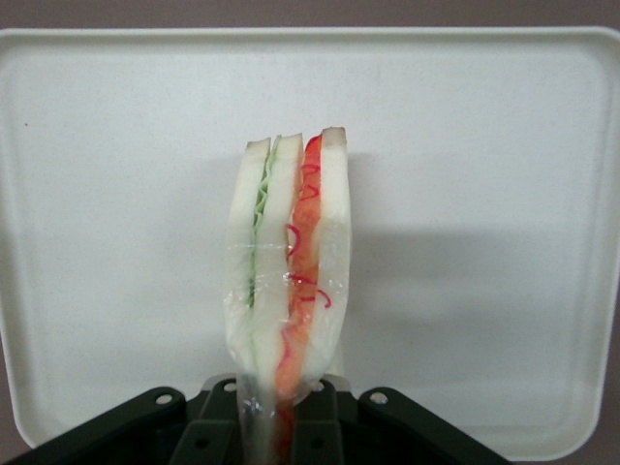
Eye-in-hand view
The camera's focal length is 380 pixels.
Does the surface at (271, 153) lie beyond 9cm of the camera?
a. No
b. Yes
b

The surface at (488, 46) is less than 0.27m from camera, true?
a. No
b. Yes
b

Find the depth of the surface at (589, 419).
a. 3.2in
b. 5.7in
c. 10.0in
c

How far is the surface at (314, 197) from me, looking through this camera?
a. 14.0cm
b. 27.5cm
a

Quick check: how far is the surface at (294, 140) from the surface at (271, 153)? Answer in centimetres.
1.2cm

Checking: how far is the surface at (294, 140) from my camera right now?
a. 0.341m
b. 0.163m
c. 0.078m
b

